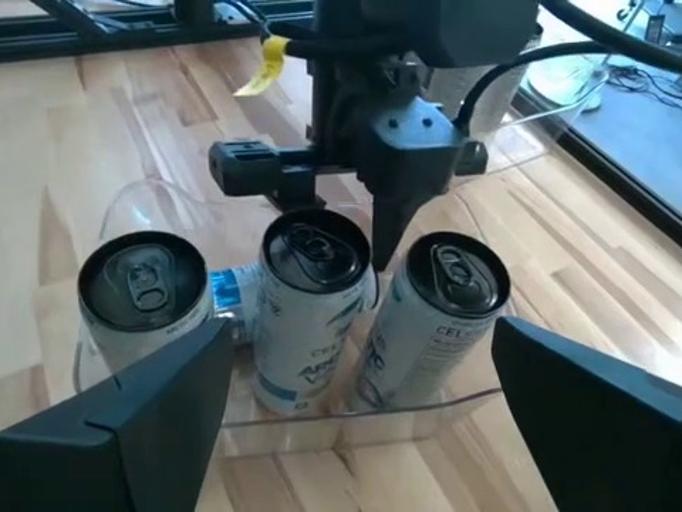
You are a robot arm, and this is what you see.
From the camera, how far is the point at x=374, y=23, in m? 0.232
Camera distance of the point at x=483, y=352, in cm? 39.6
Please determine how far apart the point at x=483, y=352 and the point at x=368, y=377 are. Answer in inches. 5.3
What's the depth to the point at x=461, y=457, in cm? 33.5
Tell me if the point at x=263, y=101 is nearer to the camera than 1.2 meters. yes
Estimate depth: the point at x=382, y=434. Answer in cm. 33.4
